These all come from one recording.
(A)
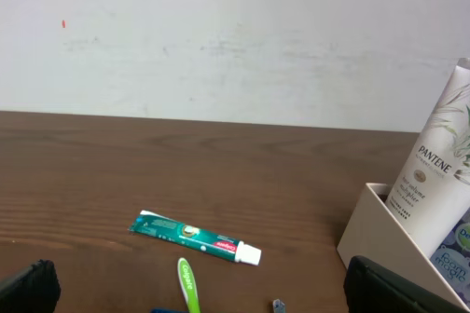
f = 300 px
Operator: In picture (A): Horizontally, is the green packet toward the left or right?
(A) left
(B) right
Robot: (A)
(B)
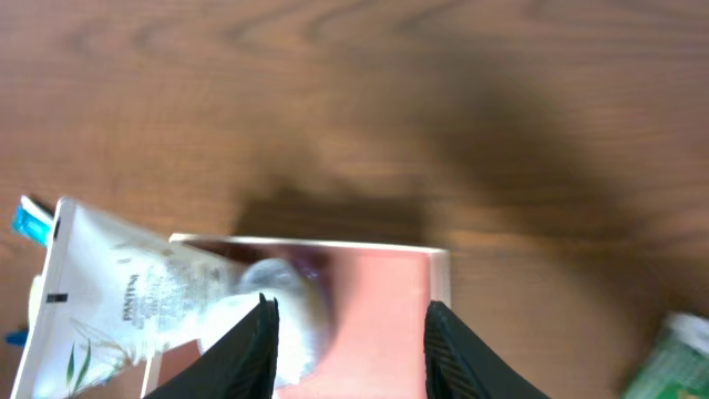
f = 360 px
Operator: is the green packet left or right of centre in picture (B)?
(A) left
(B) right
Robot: (B)
